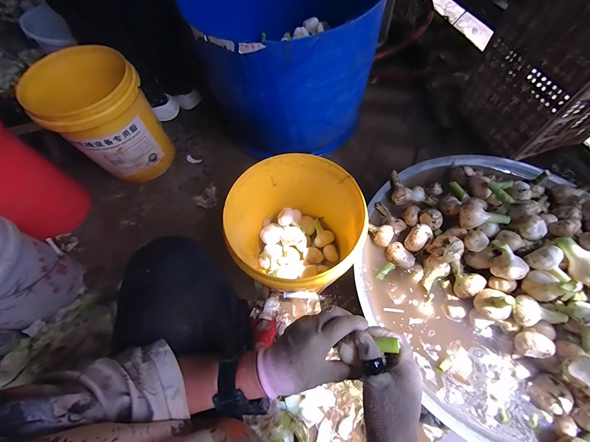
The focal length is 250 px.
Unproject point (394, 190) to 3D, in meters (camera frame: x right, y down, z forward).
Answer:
(0.265, -0.081, 0.659)

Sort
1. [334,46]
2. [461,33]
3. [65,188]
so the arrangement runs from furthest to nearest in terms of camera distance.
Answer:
[461,33] → [65,188] → [334,46]

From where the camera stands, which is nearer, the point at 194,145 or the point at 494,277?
the point at 494,277

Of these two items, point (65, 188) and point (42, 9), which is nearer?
point (65, 188)

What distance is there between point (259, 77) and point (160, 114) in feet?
2.14

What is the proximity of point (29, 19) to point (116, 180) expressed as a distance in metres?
0.82

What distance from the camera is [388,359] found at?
302 millimetres

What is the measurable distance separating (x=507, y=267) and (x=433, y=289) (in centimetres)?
14.5

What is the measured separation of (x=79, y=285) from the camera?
0.75 meters

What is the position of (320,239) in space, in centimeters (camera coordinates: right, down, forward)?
(7.8, 5.8, 76.5)

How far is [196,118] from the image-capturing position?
111.0cm

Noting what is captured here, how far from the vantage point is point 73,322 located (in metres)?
0.68

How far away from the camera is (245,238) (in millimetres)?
649

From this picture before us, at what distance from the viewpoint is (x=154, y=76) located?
1025 millimetres

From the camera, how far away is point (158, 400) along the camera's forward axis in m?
0.28

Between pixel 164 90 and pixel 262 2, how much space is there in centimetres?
51.8

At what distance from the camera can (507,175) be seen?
0.68m

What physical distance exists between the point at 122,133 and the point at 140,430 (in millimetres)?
782

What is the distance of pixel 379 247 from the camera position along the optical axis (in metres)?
0.61

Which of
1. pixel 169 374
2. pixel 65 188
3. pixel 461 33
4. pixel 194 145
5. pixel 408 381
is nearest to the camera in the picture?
pixel 408 381

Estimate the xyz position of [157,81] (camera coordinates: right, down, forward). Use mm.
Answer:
(-573, -585, 1033)

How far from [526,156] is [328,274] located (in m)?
0.94

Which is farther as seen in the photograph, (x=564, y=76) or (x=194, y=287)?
(x=564, y=76)
